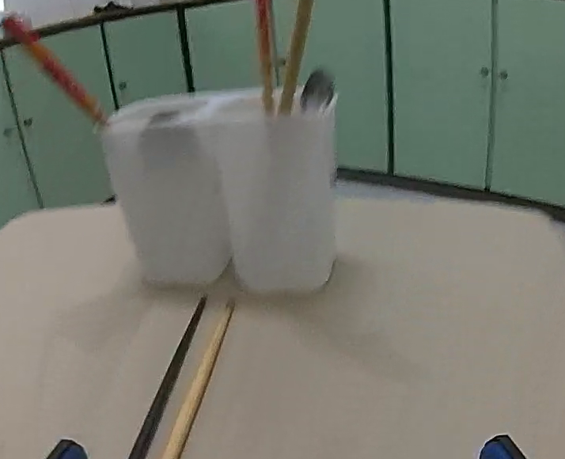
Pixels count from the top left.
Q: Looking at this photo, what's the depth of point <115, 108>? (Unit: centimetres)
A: Looks like 178.3 cm.
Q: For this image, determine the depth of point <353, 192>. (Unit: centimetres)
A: It's roughly 178.2 cm from the lens.
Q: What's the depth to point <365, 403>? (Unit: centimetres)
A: About 22.3 cm.
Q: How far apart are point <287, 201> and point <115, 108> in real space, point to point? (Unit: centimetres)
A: Roughly 169.8 cm.
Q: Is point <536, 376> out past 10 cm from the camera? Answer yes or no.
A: Yes.
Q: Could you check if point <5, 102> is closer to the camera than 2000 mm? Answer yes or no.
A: Yes.
